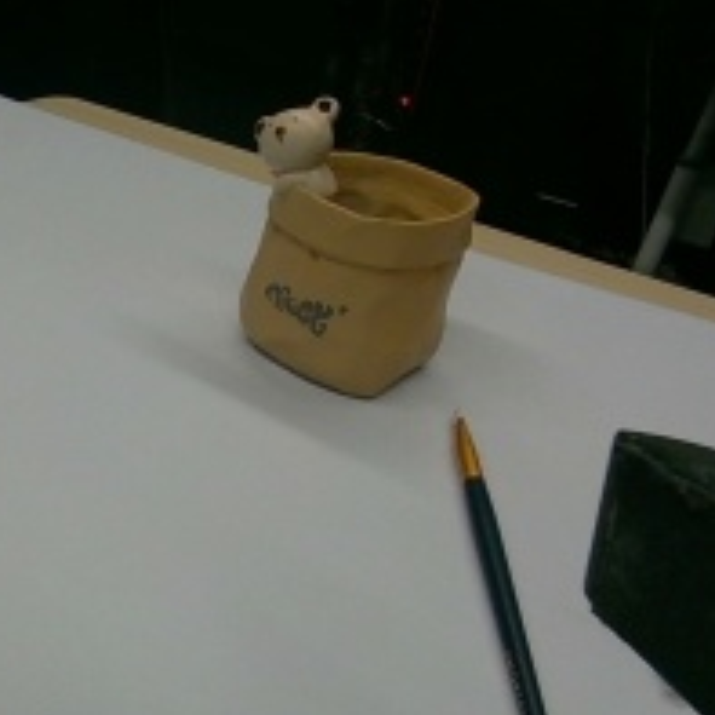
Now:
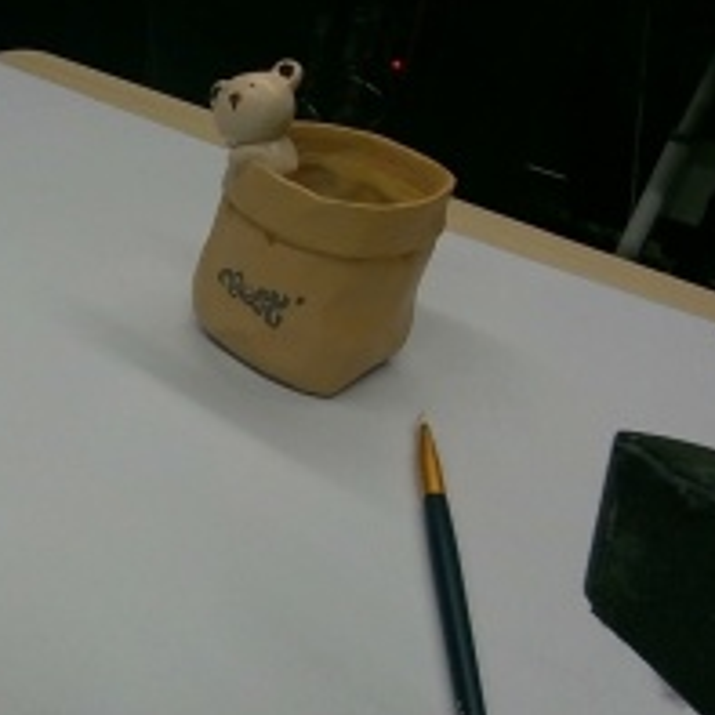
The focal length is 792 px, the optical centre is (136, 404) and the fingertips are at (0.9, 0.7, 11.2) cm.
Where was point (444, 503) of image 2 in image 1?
[483, 488]
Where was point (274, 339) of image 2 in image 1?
[318, 346]
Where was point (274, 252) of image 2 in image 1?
[317, 266]
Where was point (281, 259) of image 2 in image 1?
[324, 273]
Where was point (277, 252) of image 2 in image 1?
[321, 266]
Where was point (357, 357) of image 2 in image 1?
[395, 360]
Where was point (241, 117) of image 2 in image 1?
[286, 148]
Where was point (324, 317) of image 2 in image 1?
[365, 324]
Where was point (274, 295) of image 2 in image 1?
[318, 306]
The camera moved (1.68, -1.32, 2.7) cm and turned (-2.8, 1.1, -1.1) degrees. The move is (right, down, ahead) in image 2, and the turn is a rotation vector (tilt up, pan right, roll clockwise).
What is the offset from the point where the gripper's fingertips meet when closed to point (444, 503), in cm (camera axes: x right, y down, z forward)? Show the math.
Match in image 1: (483, 488)
Lens distortion: small
Without the rotation = (483, 488) rotated by (2.8, -1.1, 1.1) degrees = (462, 455)
Disparity in y = 455 − 503 = -48 px
Pixels from centre = 455 − 404 = 51 px
Depth = (focal length × move down − pixels from centre × move ahead) ÷ disparity = (792 × (-1.32) − 51 × 2.7) ÷ (-48) = (-1045.44 − 137.7) ÷ (-48) = -1183.14 ÷ (-48) = 24.6 cm
Right of the camera = (x − centre x) × depth ÷ focal length = (444 − 136) × 24.6 ÷ 792 = 9.6 cm
Down from the camera = (y − centre y) × depth ÷ focal length = (503 − 404) × 24.6 ÷ 792 = 3.1 cm
From the fingertips = (right, down, depth) − fingertips = (9.6, 3.1, 24.6) − (0.9, 0.7, 11.2) = (8.7, 2.4, 13.4) cm
If I closed now, would that point be between the fingertips? no
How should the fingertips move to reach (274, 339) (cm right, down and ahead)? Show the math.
Match in image 1: (318, 346)
Lens distortion: small
Without the rotation = (318, 346) rotated by (2.8, -1.1, 1.1) degrees = (304, 311)
Disparity in x = 304 − 274 = 30 px
Pixels from centre = 304 − 136 = 168 px
Depth = (focal length × move right − pixels from centre × move ahead) ÷ disparity = (792 × 1.68 − 168 × 2.7) ÷ 30 = (1330.56 − 453.6) ÷ 30 = 876.96 ÷ 30 = 29.2 cm
Right of the camera = (x − centre x) × depth ÷ focal length = (274 − 136) × 29.2 ÷ 792 = 5.1 cm
Down from the camera = (y − centre y) × depth ÷ focal length = (339 − 404) × 29.2 ÷ 792 = -2.4 cm
From the fingertips = (right, down, depth) − fingertips = (5.1, -2.4, 29.2) − (0.9, 0.7, 11.2) = (4.2, -3.1, 18.0) cm
If I closed now, would that point be between the fingertips? no
